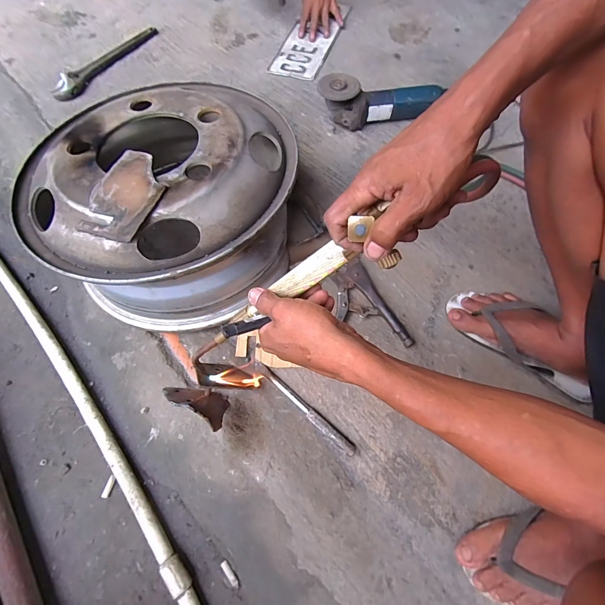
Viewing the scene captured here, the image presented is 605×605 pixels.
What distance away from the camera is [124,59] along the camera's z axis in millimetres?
974

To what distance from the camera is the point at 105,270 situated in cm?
43.5

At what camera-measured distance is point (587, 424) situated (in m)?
0.257

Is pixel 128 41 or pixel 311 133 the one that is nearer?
pixel 311 133

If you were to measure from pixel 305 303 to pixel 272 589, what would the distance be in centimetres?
37.5

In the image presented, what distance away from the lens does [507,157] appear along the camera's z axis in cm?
74.8

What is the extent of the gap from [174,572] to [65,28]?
1.546 meters

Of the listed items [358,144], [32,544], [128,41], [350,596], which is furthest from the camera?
[128,41]

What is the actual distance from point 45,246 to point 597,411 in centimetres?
72.6

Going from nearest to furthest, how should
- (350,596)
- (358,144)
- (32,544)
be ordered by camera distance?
(350,596), (32,544), (358,144)

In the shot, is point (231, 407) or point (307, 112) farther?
point (307, 112)

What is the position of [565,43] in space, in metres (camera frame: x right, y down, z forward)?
(0.178, -0.176, 0.222)

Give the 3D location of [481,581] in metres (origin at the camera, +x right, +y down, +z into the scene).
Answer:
(0.221, 0.346, 0.406)

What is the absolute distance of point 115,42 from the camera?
1.039 metres

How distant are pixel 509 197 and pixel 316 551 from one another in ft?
2.412

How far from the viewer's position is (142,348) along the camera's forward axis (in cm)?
55.5

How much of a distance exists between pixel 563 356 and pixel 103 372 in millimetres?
717

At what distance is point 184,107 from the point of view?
530mm

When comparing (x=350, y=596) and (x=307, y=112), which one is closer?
(x=350, y=596)

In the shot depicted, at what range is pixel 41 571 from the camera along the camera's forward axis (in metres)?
0.442

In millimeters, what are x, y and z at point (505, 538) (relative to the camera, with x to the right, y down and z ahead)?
(251, 292, 405)

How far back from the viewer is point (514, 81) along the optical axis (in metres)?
0.228

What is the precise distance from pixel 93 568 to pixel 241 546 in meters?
0.202
